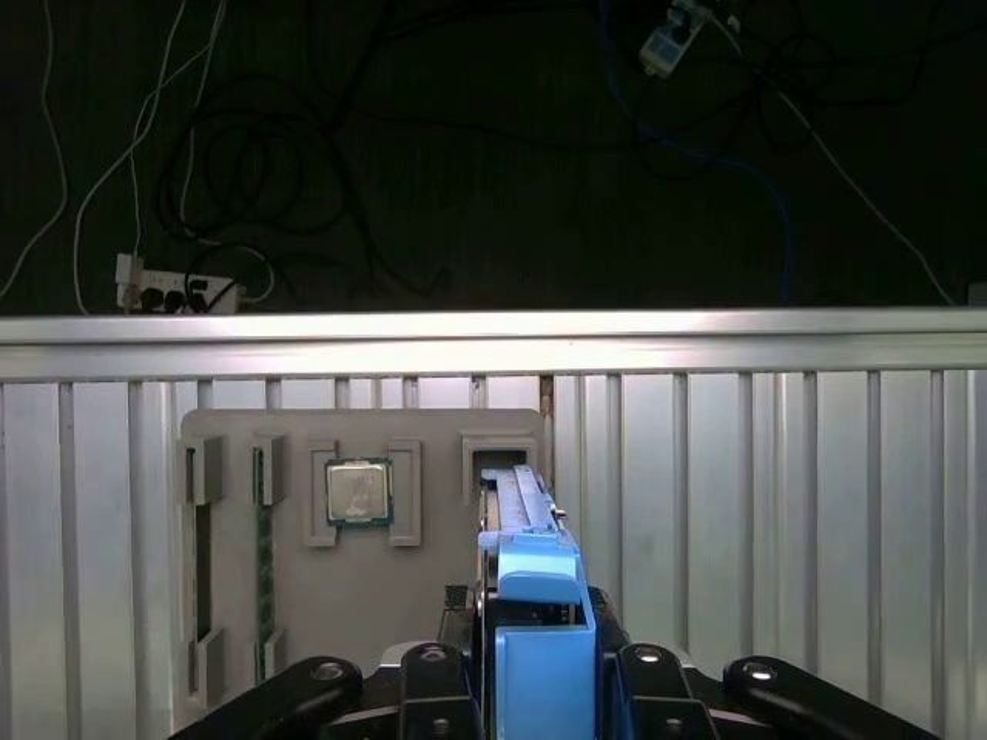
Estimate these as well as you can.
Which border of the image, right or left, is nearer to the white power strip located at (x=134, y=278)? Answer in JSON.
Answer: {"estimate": "left"}
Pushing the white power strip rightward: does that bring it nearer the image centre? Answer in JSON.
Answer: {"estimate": "yes"}
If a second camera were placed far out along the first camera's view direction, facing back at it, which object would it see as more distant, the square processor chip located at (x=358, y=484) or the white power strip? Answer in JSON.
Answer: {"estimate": "the square processor chip"}
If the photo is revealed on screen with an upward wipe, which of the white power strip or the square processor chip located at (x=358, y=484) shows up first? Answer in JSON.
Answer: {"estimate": "the square processor chip"}
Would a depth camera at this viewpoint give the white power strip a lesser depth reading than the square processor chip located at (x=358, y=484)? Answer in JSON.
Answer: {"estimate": "no"}
